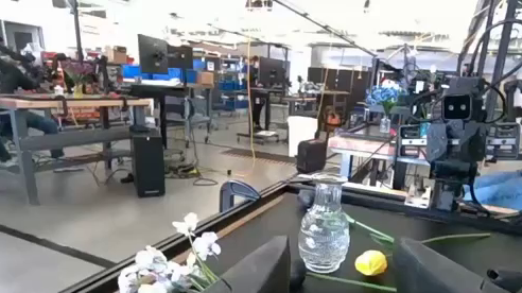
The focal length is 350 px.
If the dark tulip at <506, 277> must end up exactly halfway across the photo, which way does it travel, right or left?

left

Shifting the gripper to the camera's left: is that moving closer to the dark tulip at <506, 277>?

no

